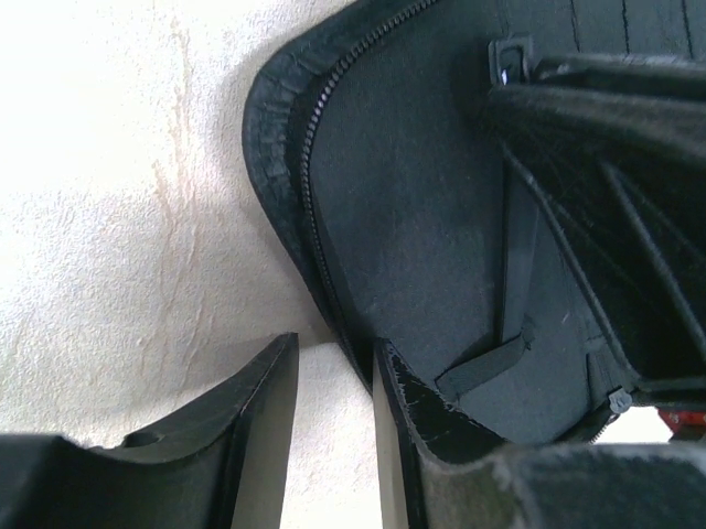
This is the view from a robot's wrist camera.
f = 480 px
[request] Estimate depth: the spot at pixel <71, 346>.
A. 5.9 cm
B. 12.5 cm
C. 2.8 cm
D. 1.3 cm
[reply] B
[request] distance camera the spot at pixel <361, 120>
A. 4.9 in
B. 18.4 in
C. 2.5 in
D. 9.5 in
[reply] A
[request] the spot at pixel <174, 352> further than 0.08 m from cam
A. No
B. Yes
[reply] B
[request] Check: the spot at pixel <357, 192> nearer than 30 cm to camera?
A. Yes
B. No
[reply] A
